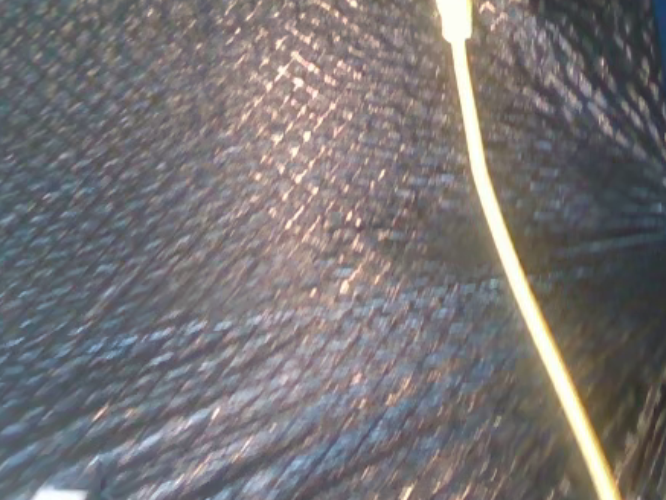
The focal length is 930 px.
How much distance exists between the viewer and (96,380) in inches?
14.63

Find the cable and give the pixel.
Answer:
(521,285)

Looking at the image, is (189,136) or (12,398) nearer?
(12,398)

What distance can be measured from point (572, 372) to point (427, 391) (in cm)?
5.8

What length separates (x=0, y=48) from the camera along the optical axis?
0.41 m

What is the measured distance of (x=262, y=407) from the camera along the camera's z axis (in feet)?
1.20

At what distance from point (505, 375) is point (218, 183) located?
143 mm

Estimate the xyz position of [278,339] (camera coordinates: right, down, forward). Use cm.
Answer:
(-2.2, 3.6, 37.6)

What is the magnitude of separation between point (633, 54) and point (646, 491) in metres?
0.19

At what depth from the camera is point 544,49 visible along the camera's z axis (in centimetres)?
40.7

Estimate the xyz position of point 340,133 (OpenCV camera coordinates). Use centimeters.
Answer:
(0.3, -5.0, 40.0)

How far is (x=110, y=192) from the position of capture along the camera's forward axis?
0.39 m

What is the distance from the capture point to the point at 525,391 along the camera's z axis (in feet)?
1.19

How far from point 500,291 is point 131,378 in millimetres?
152

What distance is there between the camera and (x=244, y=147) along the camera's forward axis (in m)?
0.40

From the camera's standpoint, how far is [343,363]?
0.37 metres

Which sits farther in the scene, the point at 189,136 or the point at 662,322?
the point at 189,136
